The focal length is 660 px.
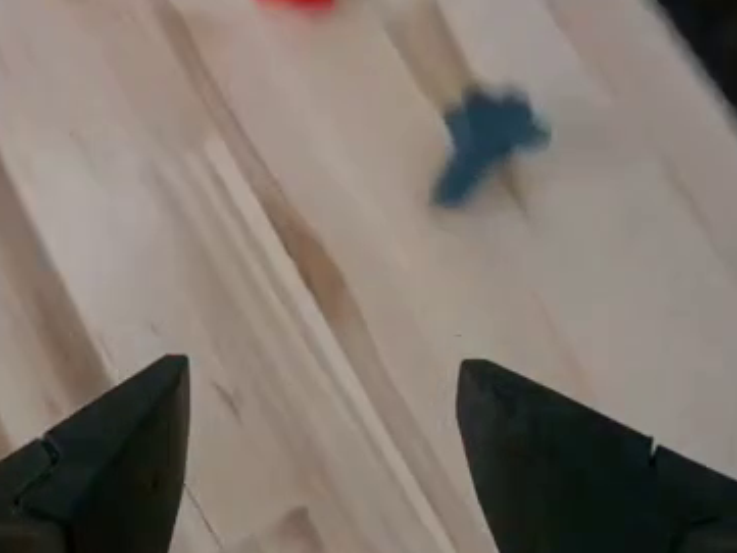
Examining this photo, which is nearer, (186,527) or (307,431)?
(186,527)

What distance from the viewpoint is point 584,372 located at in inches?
12.10

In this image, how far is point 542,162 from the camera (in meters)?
0.33

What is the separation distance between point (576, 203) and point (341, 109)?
0.388 feet

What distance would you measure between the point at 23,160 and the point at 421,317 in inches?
7.27

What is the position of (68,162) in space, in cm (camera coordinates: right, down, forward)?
(-12.9, -5.0, 27.0)

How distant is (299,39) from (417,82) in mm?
59

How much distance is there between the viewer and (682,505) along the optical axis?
67 mm

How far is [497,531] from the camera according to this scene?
0.10m

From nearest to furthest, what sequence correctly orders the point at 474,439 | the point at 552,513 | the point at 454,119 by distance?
the point at 552,513
the point at 474,439
the point at 454,119

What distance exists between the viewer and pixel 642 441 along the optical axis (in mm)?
81

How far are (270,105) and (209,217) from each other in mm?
61

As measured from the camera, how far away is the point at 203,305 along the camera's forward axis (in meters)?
0.27

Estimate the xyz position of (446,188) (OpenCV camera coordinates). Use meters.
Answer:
(0.034, -0.040, 0.309)

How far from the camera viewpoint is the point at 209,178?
0.931ft

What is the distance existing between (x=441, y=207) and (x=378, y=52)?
0.08 m

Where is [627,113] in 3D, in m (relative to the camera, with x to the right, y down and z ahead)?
(0.124, -0.080, 0.345)

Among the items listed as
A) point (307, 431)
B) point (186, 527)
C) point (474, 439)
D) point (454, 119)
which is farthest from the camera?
point (454, 119)

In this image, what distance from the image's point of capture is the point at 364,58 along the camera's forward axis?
317 mm

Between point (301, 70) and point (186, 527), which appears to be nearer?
point (186, 527)

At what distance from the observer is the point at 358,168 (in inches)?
11.92

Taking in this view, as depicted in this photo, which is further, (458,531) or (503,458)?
(458,531)

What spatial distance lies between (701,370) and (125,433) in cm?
30.6
